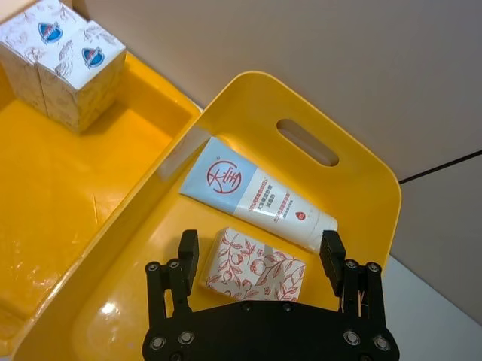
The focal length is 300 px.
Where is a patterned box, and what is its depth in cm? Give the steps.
Pixel: (256, 266)
Edge pixels: (214, 255), (299, 293)
Size in pixels = sqrt((299 - 214)^2 + (293 - 255)^2) = 93 px
Physical size ≈ 9.9 cm
Depth = focal length * physical size / size in pixels = 300 * 9.9 / 93 = 31.9 cm
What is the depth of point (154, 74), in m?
0.285
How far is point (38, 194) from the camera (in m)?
0.282
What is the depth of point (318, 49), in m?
0.235
